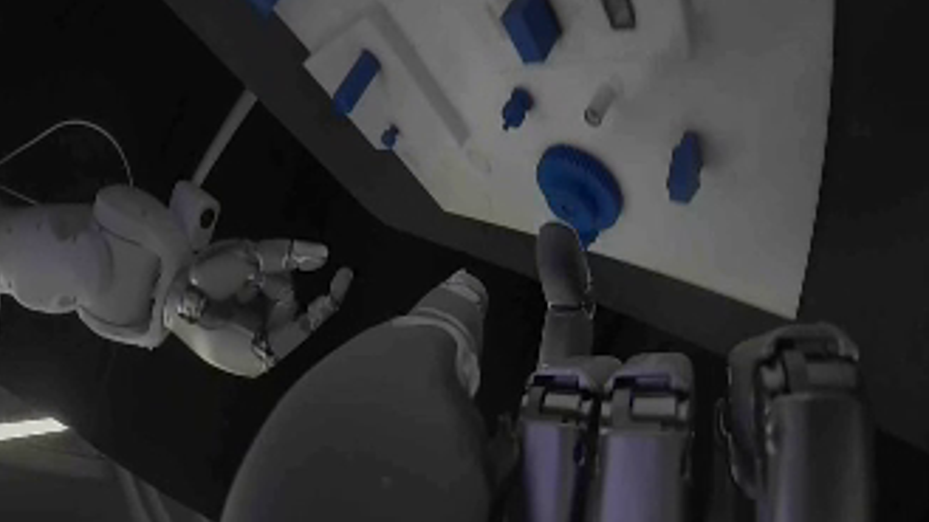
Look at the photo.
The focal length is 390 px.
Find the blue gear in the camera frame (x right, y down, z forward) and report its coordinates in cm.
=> (5.5, -6.6, 23.7)
